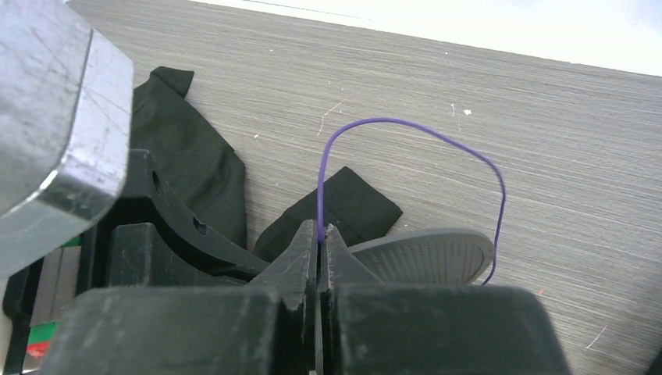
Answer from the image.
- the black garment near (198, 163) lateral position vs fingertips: left: 15 centimetres
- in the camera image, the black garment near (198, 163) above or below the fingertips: above
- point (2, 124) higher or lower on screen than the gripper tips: higher
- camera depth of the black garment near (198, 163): 41 centimetres
